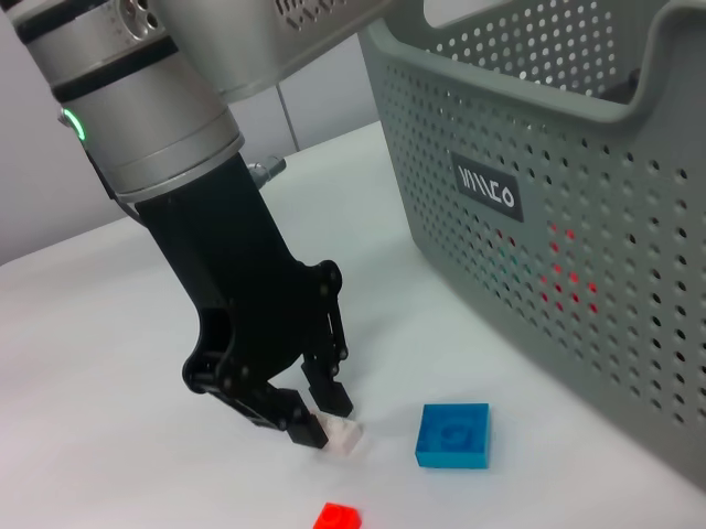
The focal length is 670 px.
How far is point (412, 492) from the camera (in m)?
0.301
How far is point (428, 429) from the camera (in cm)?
31.5
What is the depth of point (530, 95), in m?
0.230
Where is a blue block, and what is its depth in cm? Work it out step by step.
Position in the image: (455, 430)
Endpoints: (419, 435), (489, 435)
Apparent span = 489 - 419 = 70 px
Physical span ≈ 3.2 cm
Distance = focal length * physical span / apparent span = 670 * 3.2 / 70 = 30.6 cm
